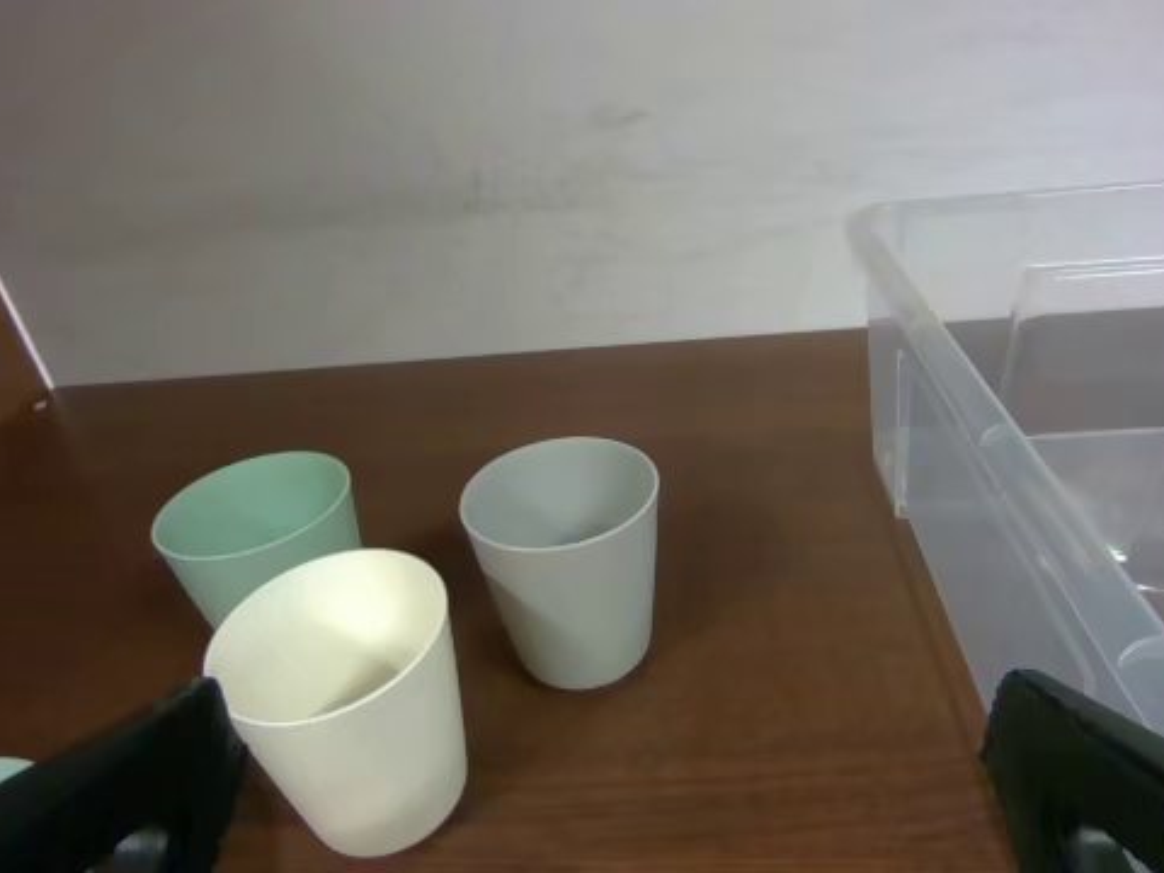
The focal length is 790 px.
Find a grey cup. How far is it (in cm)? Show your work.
Position in the image: (561, 498)
Opposite edges: (558, 440), (558, 687)
Size in pixels = 687 - 440 = 247 px
Actual size ≈ 10.2 cm
Depth = focal length · actual size / size in pixels = 790 · 10.2 / 247 = 32.6 cm
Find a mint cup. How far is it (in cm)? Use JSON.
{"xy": [260, 517], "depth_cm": 35.6}
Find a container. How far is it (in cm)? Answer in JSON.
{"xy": [1133, 331], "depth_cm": 41.5}
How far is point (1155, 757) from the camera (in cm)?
7.0
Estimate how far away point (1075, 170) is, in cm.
54.4
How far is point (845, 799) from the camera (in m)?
0.271
